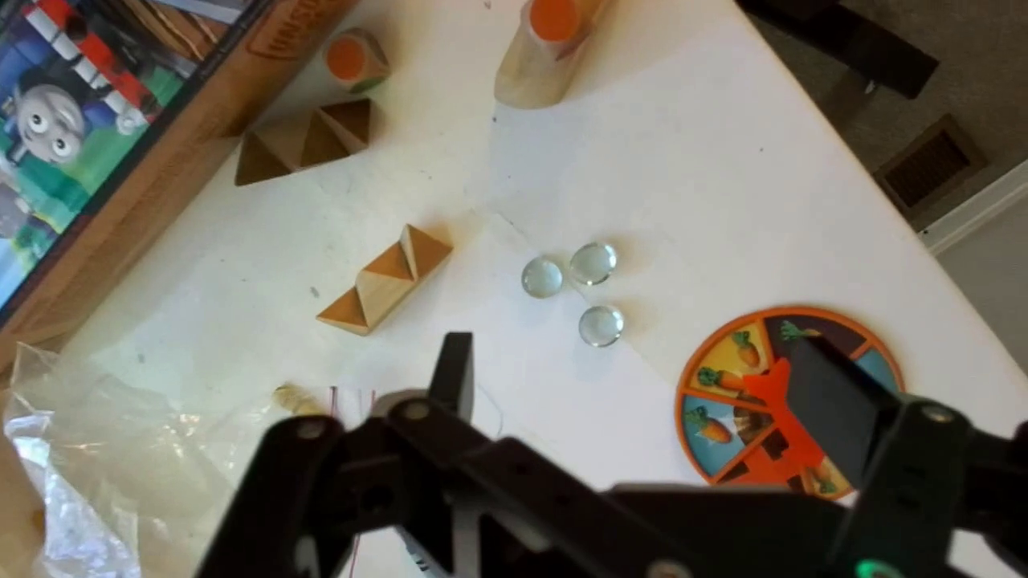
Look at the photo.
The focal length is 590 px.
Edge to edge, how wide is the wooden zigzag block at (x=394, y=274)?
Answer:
0.021 meters
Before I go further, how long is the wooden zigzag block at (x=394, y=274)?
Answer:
0.058 meters
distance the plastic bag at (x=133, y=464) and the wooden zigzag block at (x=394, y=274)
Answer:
0.137 meters
